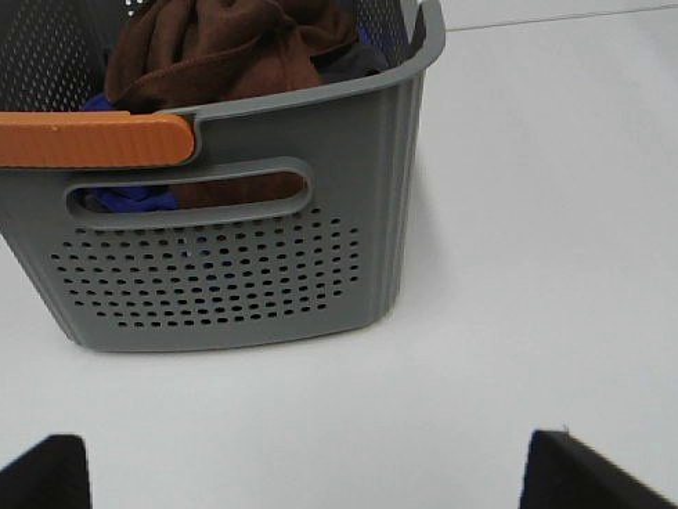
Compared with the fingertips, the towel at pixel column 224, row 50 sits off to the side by 4 centimeters left.
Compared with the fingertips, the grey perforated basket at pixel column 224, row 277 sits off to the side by 4 centimeters left.
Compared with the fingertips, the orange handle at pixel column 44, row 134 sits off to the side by 11 centimeters left.
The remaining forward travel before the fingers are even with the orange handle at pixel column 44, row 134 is 21 centimeters.
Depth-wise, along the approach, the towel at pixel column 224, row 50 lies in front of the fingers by 34 centimeters.
